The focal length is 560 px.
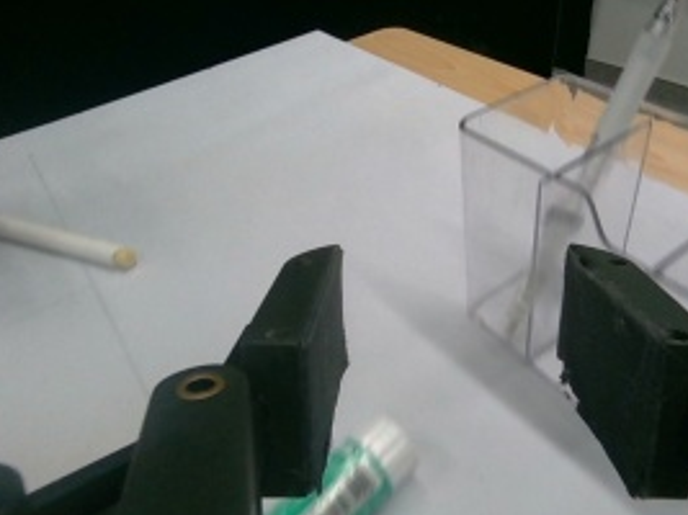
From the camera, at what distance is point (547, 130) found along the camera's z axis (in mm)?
222

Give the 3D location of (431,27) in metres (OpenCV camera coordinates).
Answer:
(0.226, -0.587, 1.409)

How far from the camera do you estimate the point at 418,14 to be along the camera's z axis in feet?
4.44

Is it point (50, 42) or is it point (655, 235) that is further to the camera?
point (50, 42)

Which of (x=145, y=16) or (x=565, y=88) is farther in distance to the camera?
(x=145, y=16)

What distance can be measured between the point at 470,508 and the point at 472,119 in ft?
0.46

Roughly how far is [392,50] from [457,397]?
0.44 meters

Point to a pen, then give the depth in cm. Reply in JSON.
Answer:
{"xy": [617, 106], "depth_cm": 19.4}

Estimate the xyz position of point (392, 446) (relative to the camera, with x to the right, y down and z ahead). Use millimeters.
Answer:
(18, 67, 196)

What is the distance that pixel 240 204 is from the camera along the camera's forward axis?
369 mm

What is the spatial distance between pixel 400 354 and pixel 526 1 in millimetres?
1223

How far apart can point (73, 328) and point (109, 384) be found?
0.05 metres

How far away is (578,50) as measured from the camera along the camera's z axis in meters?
1.73

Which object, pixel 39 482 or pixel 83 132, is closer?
pixel 39 482

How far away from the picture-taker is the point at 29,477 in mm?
241

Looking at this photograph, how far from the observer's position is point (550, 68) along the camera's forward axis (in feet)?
4.17

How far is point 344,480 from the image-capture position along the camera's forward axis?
0.19 meters

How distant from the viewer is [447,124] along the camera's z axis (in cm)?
40.7
